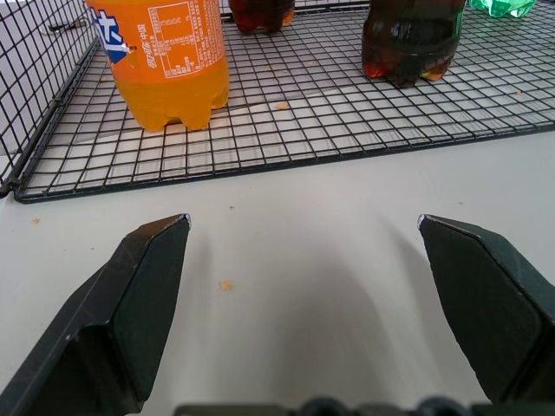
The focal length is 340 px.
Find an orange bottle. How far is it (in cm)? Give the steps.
Location: (162, 45)
Edge pixels: (110, 65), (226, 63)
Size in pixels = √((226 - 110)² + (65 - 63)²) = 116 px
Actual size ≈ 5.7 cm
Distance = focal length × actual size / size in pixels = 340 × 5.7 / 116 = 16.7 cm
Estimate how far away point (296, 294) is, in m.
0.12
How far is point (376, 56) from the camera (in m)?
0.21
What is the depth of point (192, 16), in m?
0.15
